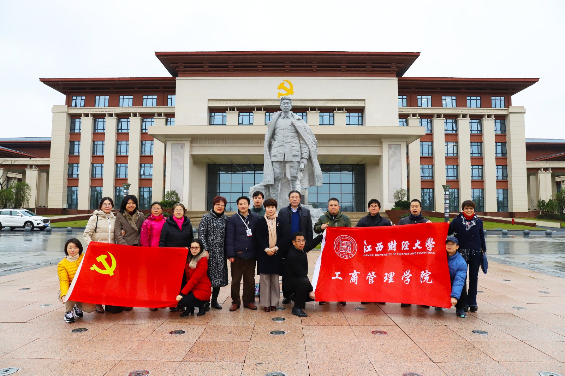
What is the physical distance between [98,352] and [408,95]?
42303mm

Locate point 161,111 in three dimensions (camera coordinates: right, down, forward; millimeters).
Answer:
(-13508, -8539, 40188)

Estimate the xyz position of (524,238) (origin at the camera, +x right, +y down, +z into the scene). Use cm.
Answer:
(1396, 288, 2072)

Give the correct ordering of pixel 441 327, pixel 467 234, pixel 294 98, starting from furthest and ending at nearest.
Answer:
pixel 294 98 > pixel 467 234 > pixel 441 327

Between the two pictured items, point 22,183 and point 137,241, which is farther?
point 22,183

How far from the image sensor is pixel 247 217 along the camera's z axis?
5.37m

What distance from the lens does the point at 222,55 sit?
36250 millimetres

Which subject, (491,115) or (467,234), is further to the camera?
(491,115)

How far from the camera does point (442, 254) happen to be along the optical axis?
508 cm

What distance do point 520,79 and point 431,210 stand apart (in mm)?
17289

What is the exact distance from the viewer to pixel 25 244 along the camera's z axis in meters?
14.9

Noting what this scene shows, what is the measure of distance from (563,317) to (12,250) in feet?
51.5

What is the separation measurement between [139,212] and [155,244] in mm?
680

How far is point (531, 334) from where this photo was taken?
4.10m

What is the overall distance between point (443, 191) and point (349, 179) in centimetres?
1049

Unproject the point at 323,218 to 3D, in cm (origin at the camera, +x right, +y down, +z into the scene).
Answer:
(69, 50, 595)

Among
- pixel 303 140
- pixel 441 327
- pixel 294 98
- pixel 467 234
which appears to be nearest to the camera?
pixel 441 327

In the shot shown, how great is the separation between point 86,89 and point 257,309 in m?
44.4

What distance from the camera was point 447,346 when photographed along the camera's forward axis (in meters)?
3.72

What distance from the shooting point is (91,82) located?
132 feet

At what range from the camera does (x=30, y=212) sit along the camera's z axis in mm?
24578

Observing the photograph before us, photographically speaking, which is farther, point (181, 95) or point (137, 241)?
point (181, 95)

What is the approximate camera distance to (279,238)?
214 inches
